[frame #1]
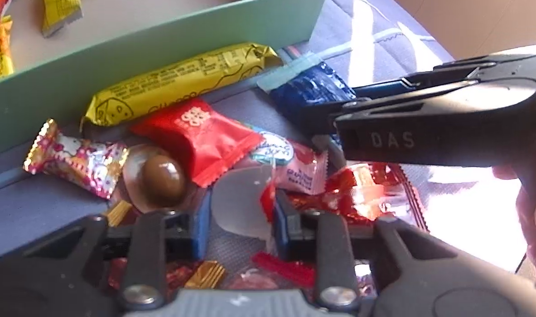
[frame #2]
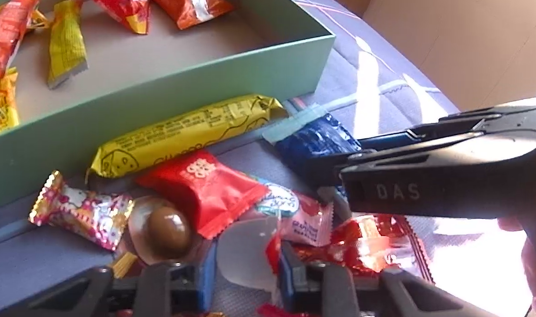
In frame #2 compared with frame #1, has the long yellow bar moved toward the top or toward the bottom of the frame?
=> toward the bottom
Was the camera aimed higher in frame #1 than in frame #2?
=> no
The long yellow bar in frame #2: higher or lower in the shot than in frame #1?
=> lower
